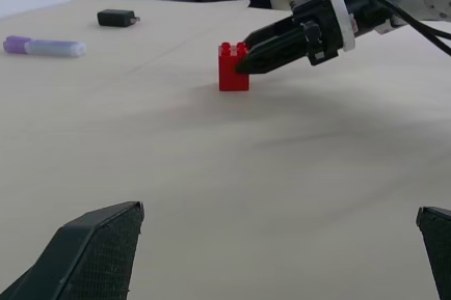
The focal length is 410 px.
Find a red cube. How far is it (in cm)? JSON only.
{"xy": [233, 65], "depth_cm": 41.4}
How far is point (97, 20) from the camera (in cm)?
75.2
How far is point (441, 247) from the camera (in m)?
0.09
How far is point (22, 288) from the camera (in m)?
0.06
